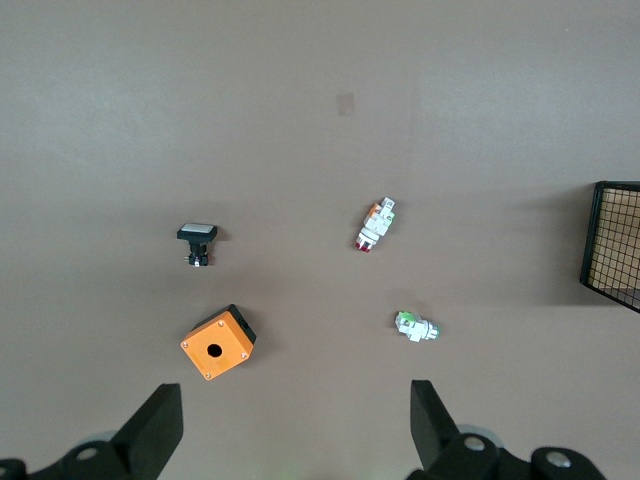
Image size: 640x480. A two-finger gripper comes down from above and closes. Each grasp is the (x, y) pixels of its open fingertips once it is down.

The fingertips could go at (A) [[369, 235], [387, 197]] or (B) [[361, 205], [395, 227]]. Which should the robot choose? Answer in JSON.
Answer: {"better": "B", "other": "finger_hits_object"}

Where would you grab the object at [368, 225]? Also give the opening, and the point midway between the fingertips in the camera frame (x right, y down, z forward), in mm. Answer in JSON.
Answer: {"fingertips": [[359, 214], [389, 232]], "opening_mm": 53, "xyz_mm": [75, -31, 570]}

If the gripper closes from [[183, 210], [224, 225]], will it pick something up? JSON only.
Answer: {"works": false, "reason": "slips"}

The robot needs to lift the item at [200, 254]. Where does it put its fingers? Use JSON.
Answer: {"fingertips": [[174, 220], [222, 249]]}

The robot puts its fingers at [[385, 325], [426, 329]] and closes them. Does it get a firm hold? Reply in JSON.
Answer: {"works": false, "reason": "finger_hits_object"}

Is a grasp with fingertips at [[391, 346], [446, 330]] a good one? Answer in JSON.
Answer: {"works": false, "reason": "slips"}

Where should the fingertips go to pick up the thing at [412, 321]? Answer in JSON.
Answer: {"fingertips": [[406, 343], [428, 306]]}

